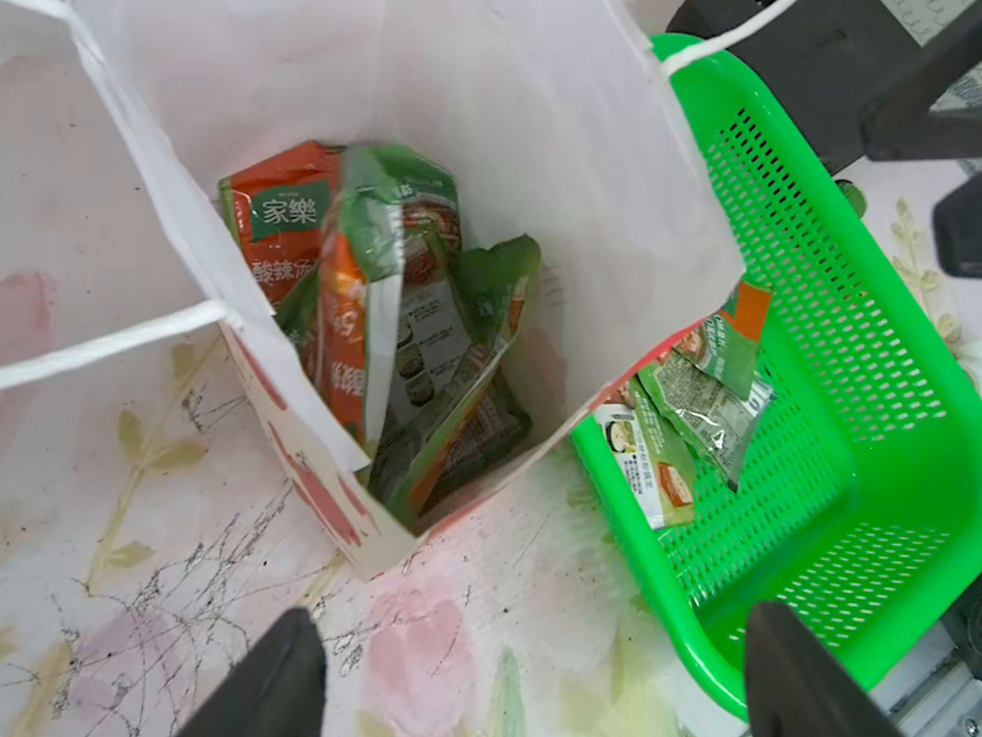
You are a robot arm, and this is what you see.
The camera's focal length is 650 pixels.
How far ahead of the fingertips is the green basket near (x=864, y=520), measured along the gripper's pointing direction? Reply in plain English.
The fingertips would come level with the green basket near (x=864, y=520) after a forward move of 0.268m.
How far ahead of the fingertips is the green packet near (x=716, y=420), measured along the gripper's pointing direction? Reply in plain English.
The fingertips would come level with the green packet near (x=716, y=420) after a forward move of 0.265m.
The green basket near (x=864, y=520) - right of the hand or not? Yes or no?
Yes
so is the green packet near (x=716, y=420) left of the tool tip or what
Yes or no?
No
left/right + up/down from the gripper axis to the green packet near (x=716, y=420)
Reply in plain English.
Aligning the claw with the green packet near (x=716, y=420) in the gripper frame takes 0.115m right and 0.174m down.
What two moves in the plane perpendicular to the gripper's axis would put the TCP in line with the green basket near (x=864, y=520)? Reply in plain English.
The sideways and vertical offset from the gripper's axis to the green basket near (x=864, y=520) is 0.231m right and 0.259m down.
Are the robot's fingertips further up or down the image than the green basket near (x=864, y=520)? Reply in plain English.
In the image, the robot's fingertips appear further down.
